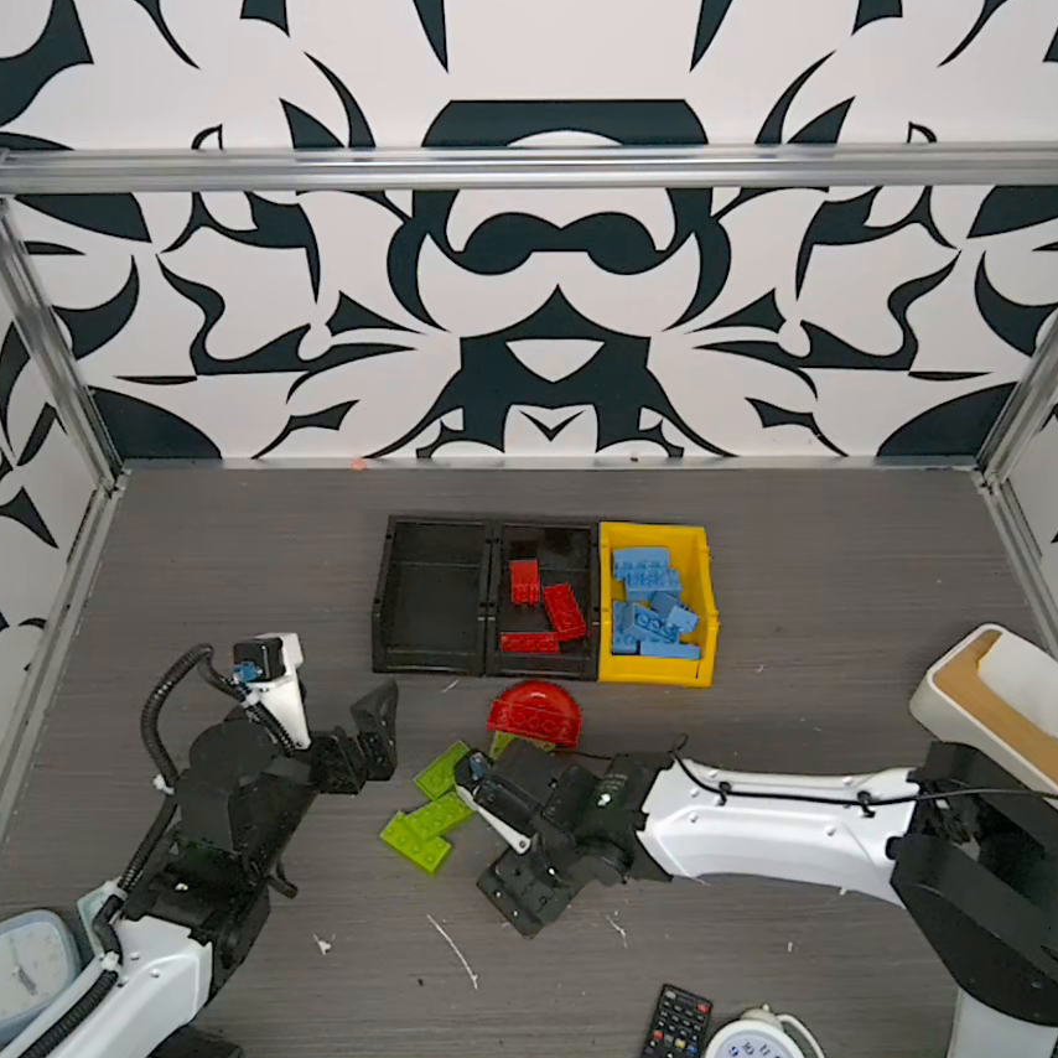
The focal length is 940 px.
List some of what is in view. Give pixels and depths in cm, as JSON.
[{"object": "green L-shaped lego", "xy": [423, 834], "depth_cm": 89.2}, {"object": "blue square clock", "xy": [5, 966], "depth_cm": 80.9}, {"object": "black remote control", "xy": [674, 1037], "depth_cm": 79.2}]
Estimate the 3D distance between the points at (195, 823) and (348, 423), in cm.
70.2
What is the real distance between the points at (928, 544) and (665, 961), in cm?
68.5
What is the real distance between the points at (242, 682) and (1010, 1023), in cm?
53.4
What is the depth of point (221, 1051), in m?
0.673
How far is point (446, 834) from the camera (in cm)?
90.2
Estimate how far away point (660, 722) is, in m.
1.009
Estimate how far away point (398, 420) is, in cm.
122.9
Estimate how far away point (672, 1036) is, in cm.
79.3
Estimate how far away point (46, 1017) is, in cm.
51.3
